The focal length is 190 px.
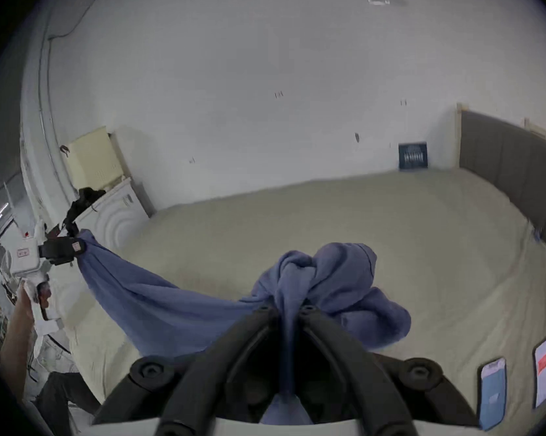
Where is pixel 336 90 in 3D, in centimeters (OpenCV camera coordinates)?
(29.6, -62.3, 72.6)

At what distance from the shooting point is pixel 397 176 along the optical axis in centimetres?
77.0

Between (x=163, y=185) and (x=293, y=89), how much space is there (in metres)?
1.070

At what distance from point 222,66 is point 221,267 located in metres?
0.960

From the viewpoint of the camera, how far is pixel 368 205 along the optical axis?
0.640m

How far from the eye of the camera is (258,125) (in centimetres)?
89.5

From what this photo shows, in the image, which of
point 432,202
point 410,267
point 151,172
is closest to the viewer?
point 410,267

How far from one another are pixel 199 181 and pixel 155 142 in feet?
1.416

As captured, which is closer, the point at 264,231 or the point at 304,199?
the point at 264,231

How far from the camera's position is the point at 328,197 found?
77.9 centimetres

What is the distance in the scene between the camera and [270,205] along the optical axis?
2.848 ft

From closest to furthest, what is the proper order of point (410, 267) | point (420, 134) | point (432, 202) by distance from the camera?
point (410, 267)
point (432, 202)
point (420, 134)

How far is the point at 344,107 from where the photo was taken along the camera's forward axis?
766 mm

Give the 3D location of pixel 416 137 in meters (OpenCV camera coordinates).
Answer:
(0.774, -0.447, 0.747)

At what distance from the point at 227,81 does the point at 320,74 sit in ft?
1.538

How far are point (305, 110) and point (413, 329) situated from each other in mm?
953

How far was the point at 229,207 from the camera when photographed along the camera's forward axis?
0.984 metres

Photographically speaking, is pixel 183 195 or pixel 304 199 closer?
pixel 304 199

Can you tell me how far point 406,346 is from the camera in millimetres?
229

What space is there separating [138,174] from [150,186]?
5.83 inches

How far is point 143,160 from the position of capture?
112.1 centimetres

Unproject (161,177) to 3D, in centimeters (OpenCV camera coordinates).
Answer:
(-81.3, -28.5, 117.6)

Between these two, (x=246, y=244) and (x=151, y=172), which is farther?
(x=151, y=172)
